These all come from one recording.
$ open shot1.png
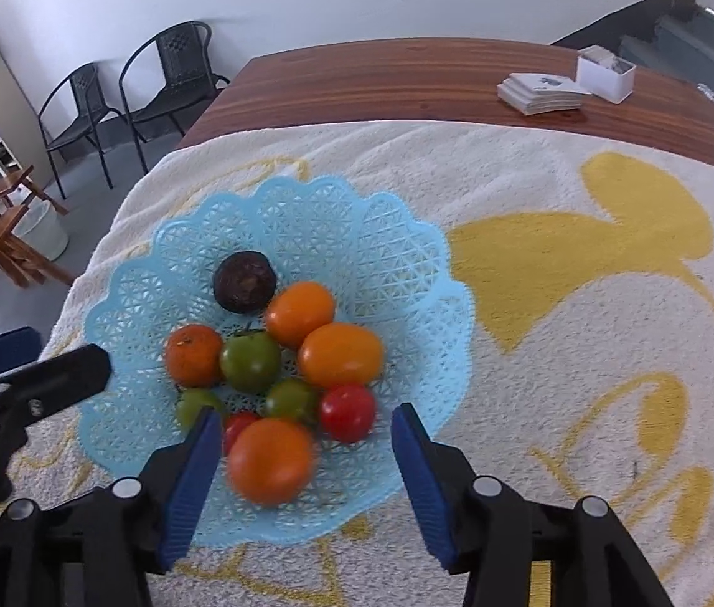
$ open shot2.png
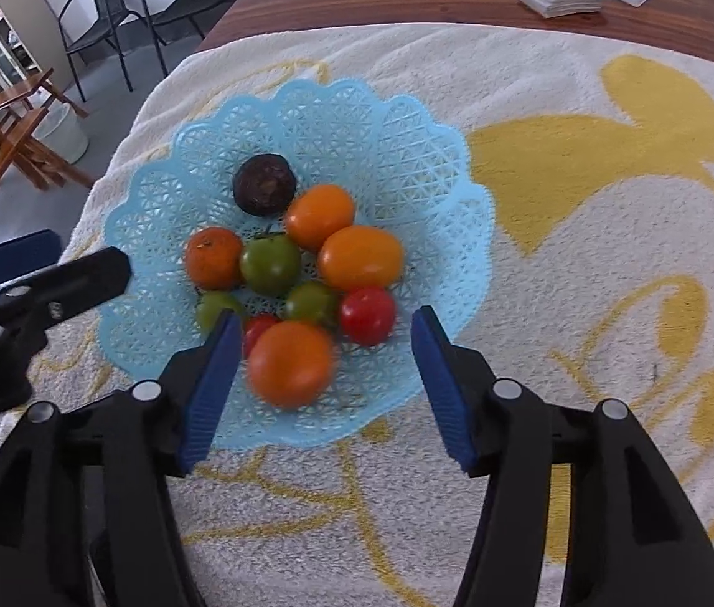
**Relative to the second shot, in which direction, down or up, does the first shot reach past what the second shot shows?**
Up.

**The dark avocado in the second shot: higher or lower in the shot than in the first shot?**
Higher.

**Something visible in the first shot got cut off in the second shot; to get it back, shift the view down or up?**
Up.

